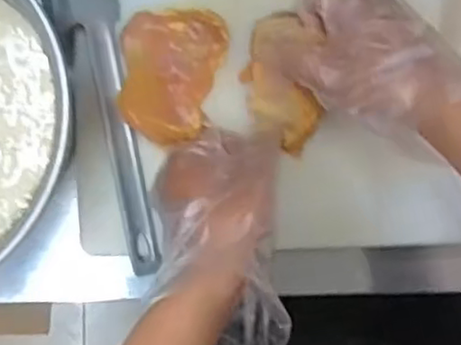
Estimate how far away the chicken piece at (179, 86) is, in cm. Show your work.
Opposite edges: (173, 9), (172, 147)
Actual span ~ 10.4 cm
Span in pixels = sqrt((173 - 172)**2 + (147 - 9)**2) = 138 px
Focal length ~ 660 px
Distance = focal length * actual span / span in pixels = 660 * 10.4 / 138 = 49.7 cm
